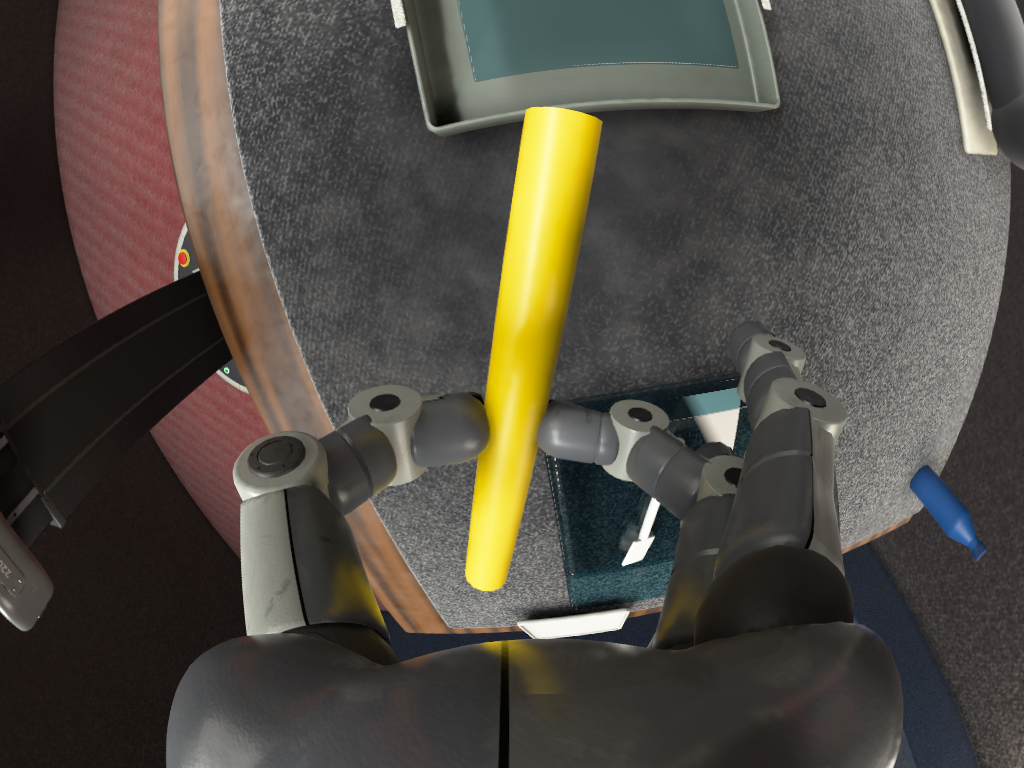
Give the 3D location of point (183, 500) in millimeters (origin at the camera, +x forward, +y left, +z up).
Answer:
(1490, 1702, -604)

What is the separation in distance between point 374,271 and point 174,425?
1752 mm

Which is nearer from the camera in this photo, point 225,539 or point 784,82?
point 784,82

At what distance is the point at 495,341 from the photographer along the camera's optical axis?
4.86 inches

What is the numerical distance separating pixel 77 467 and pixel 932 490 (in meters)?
1.420

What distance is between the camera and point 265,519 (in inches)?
2.95

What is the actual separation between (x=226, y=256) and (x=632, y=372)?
436 mm

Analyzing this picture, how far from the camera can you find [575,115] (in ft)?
0.278

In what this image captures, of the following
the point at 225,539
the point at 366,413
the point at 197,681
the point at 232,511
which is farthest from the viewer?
the point at 225,539

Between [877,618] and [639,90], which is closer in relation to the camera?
[639,90]

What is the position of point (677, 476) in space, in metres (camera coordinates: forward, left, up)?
(0.108, -0.049, -0.027)

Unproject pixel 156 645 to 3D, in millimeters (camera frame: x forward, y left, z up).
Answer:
(1007, 1657, -1219)

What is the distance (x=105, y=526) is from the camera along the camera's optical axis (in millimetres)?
972

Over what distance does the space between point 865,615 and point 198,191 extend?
2156 mm

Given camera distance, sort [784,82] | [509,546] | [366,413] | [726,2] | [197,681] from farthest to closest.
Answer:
1. [784,82]
2. [726,2]
3. [509,546]
4. [366,413]
5. [197,681]

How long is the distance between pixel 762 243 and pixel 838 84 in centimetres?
20.3

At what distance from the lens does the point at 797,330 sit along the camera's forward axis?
1.102 ft

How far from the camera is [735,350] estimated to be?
13.6 centimetres

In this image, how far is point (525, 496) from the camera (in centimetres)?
15.3

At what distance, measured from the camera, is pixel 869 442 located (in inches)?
16.12

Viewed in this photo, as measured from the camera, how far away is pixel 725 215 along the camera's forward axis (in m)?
0.288

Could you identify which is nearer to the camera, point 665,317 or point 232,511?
point 665,317

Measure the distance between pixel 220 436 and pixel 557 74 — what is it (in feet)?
5.685
